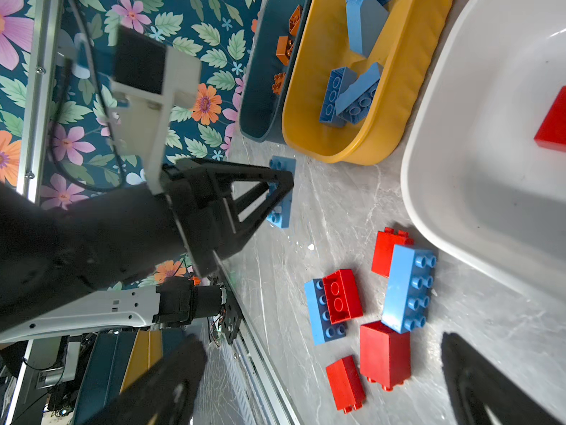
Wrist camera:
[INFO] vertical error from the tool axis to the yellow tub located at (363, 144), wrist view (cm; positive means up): 4
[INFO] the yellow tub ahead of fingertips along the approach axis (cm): 15
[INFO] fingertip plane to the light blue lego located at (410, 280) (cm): 9
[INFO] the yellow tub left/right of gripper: right
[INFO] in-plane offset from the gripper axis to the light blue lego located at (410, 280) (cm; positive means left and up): -8, -4
